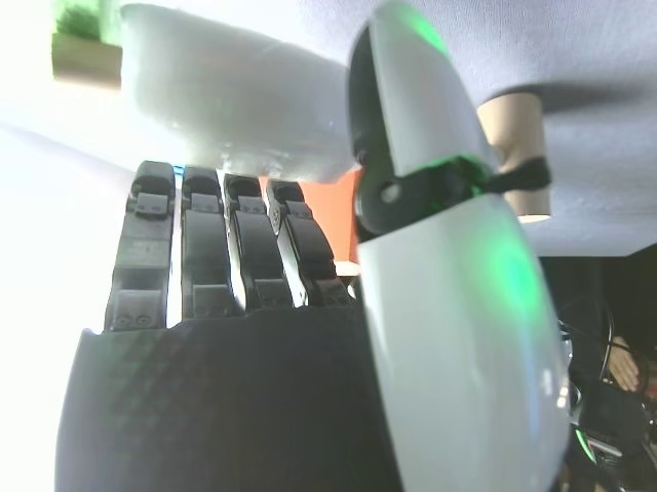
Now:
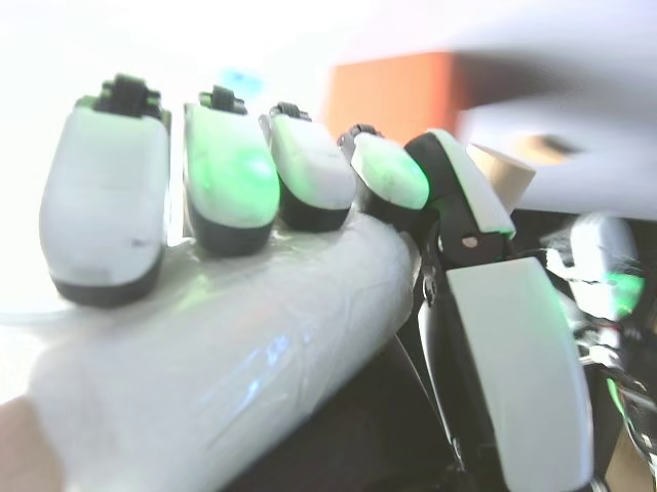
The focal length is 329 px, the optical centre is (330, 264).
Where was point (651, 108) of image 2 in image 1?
[553, 166]
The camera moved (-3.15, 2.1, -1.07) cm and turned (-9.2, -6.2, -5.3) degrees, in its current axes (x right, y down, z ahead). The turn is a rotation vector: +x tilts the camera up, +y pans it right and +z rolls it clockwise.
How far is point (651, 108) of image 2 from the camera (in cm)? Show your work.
Same point in image 1: (553, 166)
Lens distortion: too large to triangulate
Depth by eye ~ 24.2 cm
